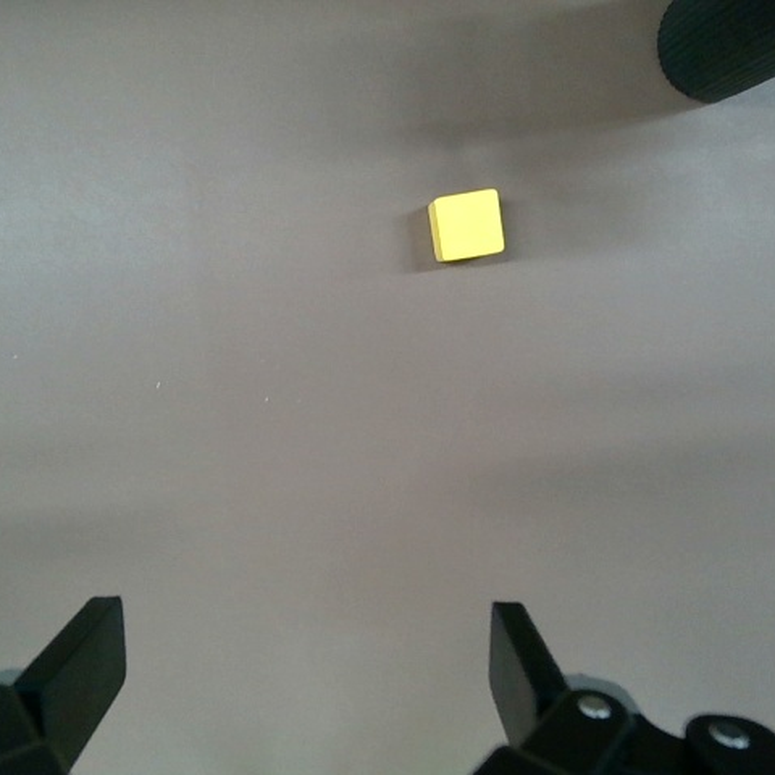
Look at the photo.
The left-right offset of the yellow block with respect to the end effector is 0.100 metres right.
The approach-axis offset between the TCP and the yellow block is 0.347 metres.
